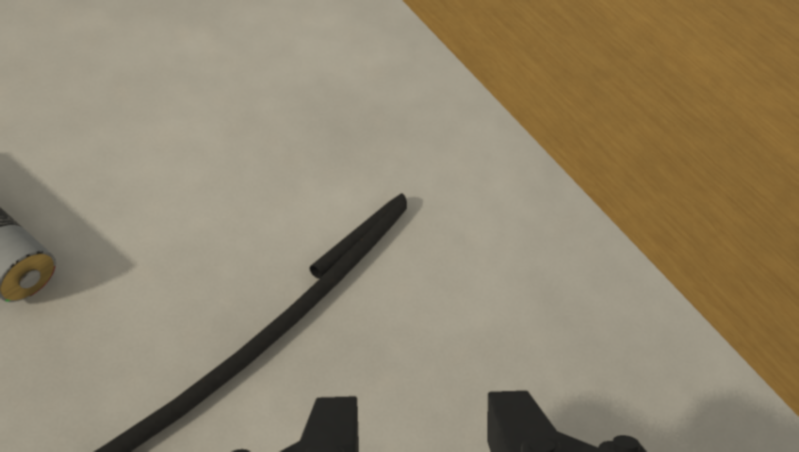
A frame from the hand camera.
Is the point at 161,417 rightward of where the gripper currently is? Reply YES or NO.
NO.
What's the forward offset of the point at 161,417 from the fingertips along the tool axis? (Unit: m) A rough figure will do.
Around 0.04 m.
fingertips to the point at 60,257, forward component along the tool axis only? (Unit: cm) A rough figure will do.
Around 8 cm.
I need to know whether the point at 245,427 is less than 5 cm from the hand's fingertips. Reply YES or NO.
NO.
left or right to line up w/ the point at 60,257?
Left.
